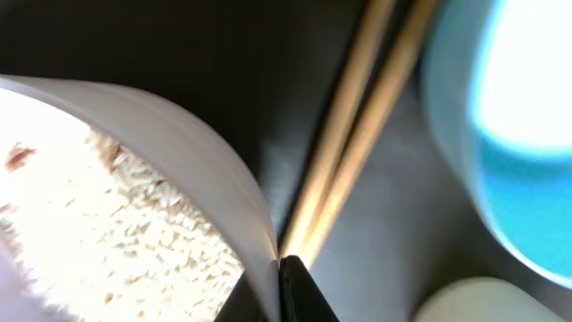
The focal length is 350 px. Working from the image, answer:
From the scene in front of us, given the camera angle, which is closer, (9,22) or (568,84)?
(9,22)

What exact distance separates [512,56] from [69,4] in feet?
0.474

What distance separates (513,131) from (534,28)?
0.117 ft

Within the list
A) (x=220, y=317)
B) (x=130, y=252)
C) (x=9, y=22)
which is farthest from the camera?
(x=130, y=252)

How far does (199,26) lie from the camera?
0.109 metres

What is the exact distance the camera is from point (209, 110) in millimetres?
119

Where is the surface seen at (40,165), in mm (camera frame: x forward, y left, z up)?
(111, 81, -2)

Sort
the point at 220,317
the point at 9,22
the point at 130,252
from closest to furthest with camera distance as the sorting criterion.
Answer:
the point at 220,317 < the point at 9,22 < the point at 130,252

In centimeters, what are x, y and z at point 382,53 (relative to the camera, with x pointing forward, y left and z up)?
(11.9, -3.3, 3.7)

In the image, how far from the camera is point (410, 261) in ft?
0.497

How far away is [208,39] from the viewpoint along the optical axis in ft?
0.363

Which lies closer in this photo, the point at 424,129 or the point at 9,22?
the point at 9,22

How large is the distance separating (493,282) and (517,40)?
0.335ft

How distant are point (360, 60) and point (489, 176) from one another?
61mm

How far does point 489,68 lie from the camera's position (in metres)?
0.119

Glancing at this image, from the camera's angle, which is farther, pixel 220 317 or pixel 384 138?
pixel 384 138

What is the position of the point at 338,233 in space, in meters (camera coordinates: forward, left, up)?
(0.143, -0.021, -0.029)

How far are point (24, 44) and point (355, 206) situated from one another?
128mm

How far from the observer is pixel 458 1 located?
11.2 cm

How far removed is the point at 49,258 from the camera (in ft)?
0.404

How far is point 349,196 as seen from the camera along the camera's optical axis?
0.137 metres

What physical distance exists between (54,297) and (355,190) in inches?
4.70

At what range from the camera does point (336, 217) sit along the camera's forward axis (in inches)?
5.50
